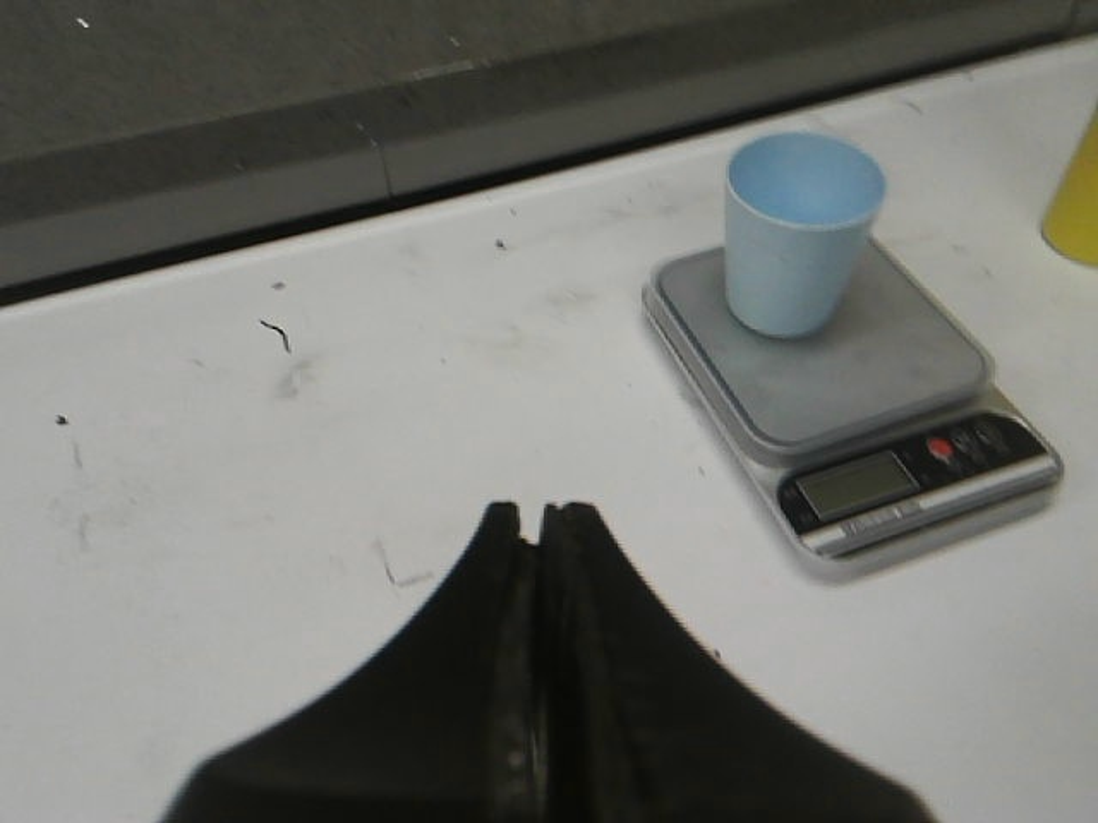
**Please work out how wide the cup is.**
Approximately 2.7 inches

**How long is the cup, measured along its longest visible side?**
Approximately 4.1 inches

